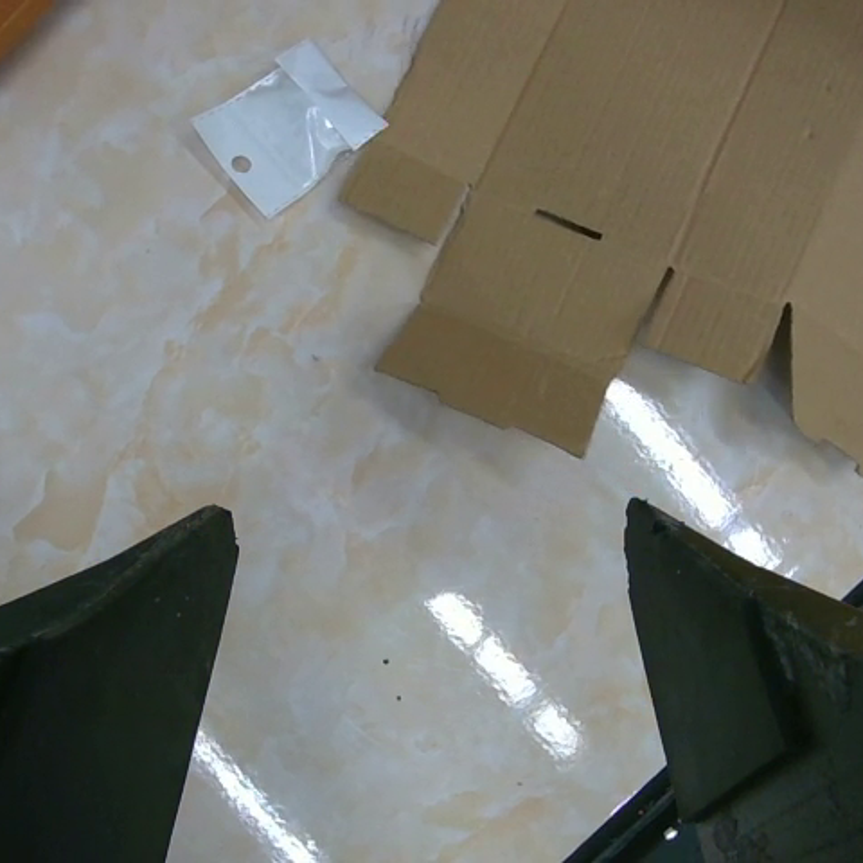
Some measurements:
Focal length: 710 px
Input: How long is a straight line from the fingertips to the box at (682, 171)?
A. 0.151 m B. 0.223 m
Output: B
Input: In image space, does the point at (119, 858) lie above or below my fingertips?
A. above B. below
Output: B
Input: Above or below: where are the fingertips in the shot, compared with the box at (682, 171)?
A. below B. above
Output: A
